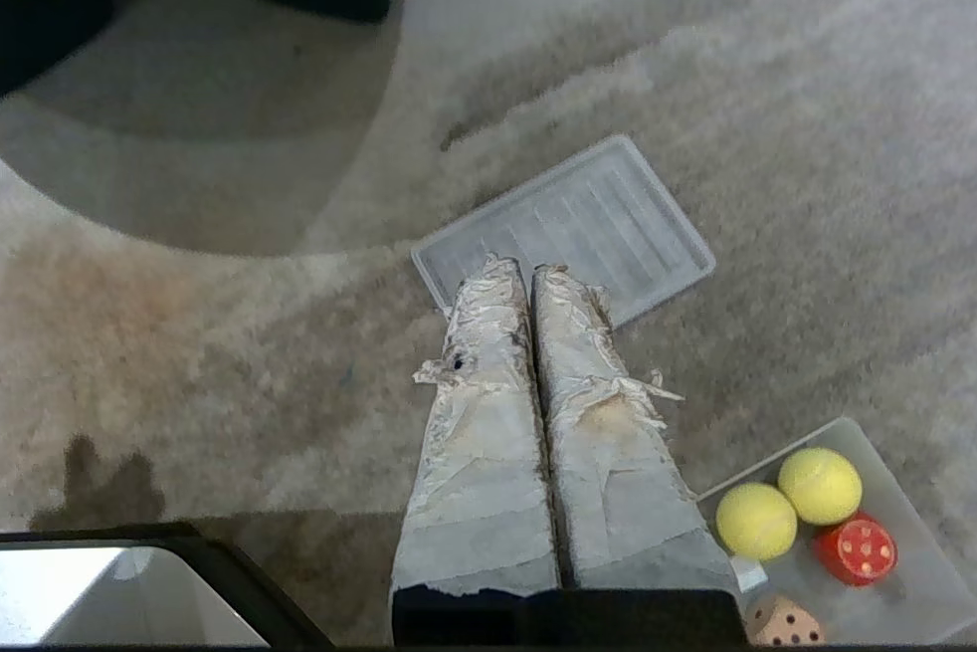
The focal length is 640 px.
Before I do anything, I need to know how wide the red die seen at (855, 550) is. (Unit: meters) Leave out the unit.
0.06
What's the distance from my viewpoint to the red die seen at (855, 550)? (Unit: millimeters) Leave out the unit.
551
